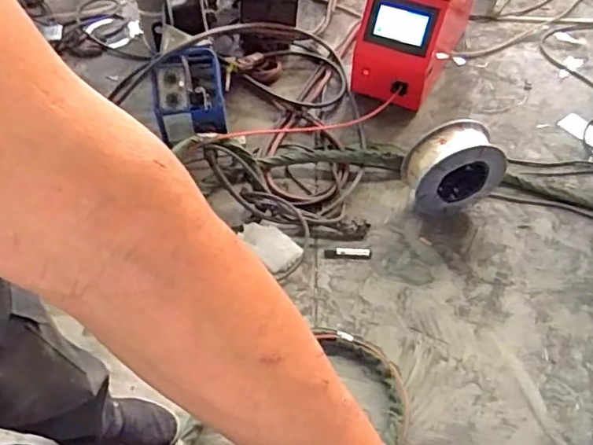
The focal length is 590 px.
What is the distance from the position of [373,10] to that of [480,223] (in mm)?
770

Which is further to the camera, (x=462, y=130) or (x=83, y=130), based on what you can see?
(x=462, y=130)

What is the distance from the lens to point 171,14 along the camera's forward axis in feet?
5.791

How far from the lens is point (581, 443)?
49.79 inches

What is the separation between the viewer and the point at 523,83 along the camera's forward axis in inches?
79.82

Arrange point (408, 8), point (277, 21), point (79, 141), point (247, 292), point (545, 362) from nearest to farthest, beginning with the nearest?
1. point (79, 141)
2. point (247, 292)
3. point (545, 362)
4. point (408, 8)
5. point (277, 21)

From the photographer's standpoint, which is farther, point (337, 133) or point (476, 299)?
point (337, 133)

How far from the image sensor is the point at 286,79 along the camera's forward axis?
2.070 m

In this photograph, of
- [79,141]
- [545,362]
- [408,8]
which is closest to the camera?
[79,141]

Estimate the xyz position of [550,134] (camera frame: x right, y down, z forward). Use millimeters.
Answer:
(814, -281, 1875)

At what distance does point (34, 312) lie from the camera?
0.728 meters

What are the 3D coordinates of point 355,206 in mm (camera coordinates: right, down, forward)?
(168, -46, 1679)

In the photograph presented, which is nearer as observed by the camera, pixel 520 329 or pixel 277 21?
pixel 520 329

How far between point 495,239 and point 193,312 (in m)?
1.480

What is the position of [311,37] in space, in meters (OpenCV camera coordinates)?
(0.052, -0.664, 2.103)

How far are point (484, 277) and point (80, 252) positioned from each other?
4.691 ft

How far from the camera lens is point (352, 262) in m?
1.585

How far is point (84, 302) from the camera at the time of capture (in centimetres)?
26.2

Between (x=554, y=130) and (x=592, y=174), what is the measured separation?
0.696ft

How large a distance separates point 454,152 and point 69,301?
136.4cm

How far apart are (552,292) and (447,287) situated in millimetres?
264

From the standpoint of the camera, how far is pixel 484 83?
6.715 ft

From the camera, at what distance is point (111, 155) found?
23.1 cm
